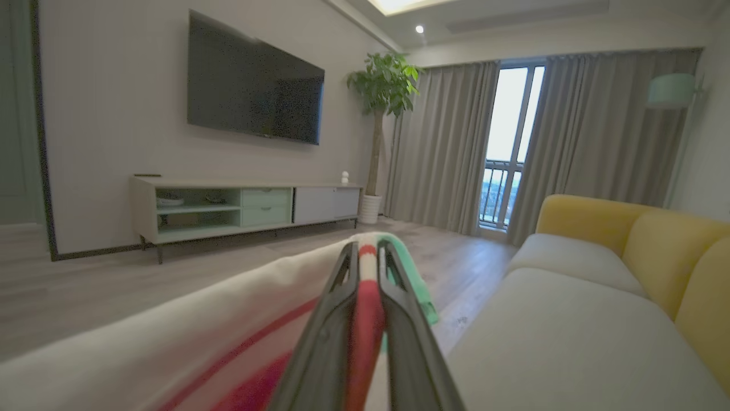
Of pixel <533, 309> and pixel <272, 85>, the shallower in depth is pixel <533, 309>.
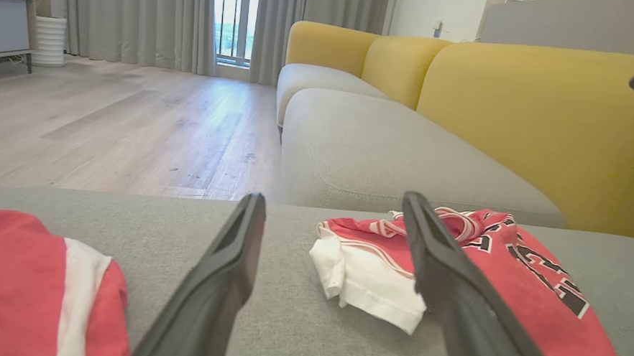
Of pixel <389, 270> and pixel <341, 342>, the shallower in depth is pixel <341, 342>.
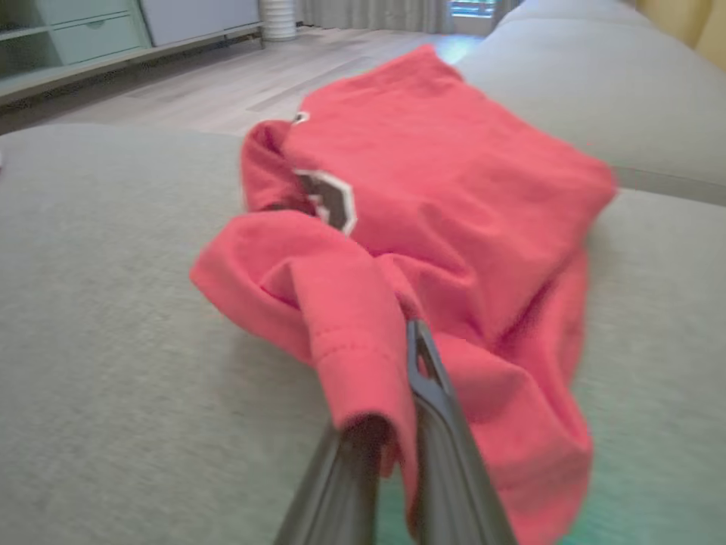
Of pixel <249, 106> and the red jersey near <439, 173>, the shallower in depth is the red jersey near <439, 173>.
